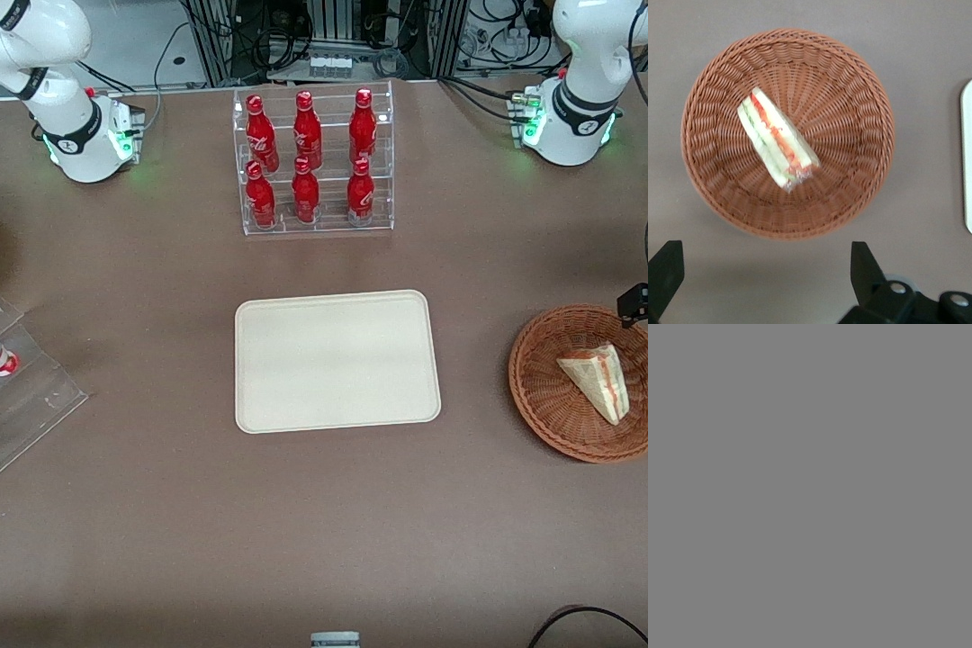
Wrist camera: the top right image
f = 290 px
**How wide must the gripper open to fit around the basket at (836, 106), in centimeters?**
28.7 centimeters

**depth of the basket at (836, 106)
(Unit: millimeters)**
420 millimeters

